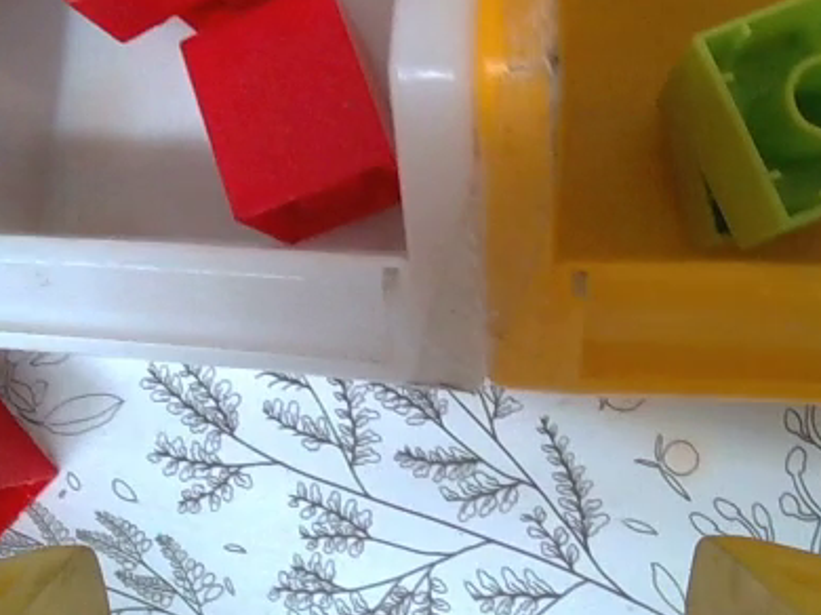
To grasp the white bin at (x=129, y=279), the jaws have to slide left.
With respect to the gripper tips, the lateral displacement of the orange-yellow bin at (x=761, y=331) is 55 millimetres right.
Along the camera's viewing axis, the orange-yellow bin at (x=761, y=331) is 123 millimetres out.
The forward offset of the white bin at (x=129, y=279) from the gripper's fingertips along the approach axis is 61 millimetres.
